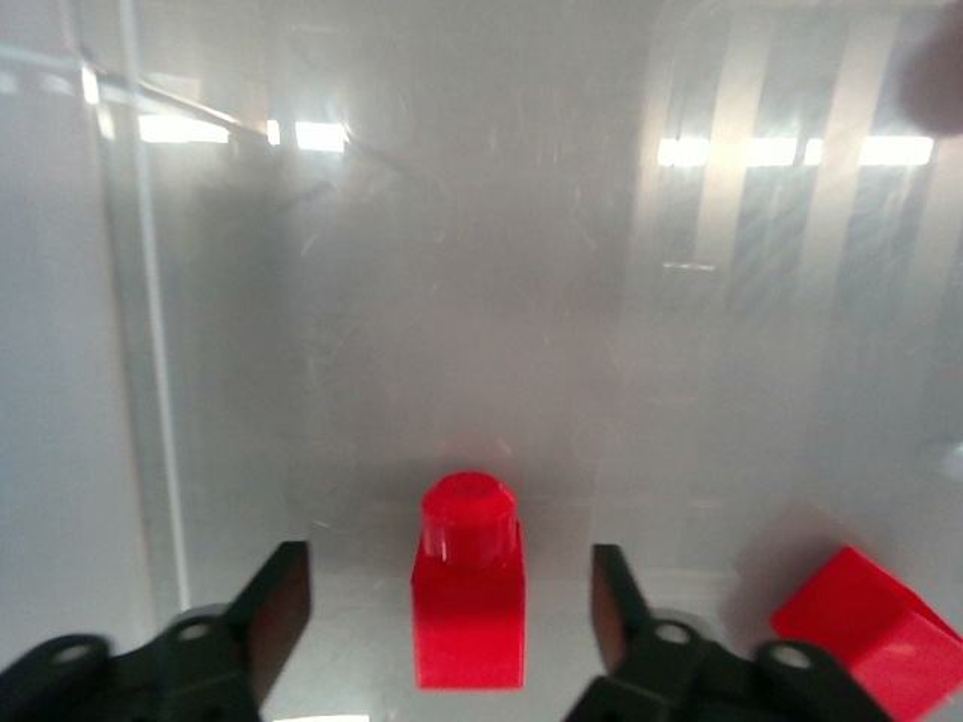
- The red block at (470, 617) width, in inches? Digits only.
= 1.2
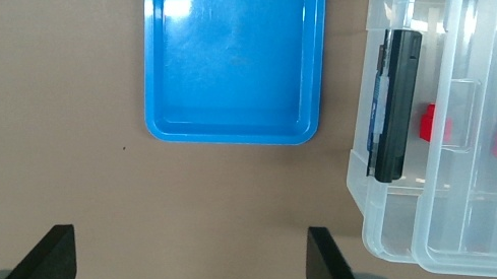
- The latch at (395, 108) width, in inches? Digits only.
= 1.9
